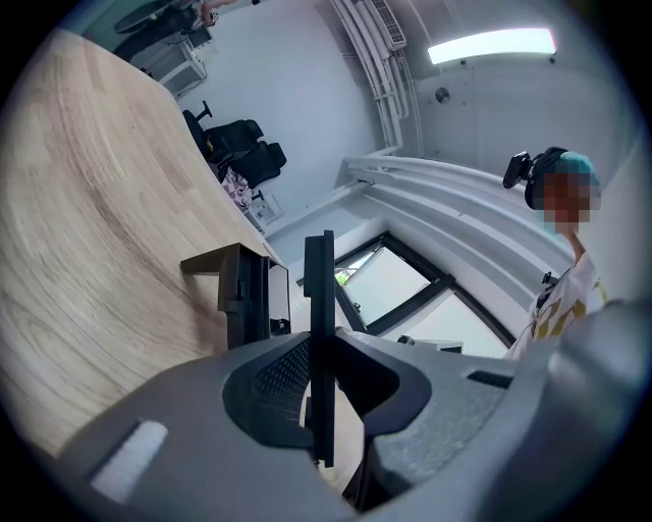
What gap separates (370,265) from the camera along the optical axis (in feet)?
6.153

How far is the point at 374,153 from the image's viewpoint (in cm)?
184.9

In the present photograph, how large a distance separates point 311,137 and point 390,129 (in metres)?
1.177

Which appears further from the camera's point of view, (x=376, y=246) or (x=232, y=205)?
(x=376, y=246)

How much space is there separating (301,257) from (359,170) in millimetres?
1489

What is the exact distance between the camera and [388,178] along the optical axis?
153.7cm

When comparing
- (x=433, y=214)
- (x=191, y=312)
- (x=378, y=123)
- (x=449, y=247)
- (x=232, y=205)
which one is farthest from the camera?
(x=378, y=123)

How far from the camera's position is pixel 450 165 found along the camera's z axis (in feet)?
2.733

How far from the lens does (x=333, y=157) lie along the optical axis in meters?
2.126

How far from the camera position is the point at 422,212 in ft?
4.622

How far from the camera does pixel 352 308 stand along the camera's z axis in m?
1.320

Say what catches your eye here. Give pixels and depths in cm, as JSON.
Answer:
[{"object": "handset", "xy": [319, 326], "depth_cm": 10.0}]

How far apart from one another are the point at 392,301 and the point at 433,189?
110.3 cm

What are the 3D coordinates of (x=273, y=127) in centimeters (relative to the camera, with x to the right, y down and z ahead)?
(-68.5, -174.8, 163.5)

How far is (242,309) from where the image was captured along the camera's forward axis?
0.141m

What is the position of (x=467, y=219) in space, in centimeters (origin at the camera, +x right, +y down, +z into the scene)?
(113.7, -31.5, 96.0)

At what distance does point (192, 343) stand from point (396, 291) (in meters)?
1.627

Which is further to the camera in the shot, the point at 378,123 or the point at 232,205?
the point at 378,123
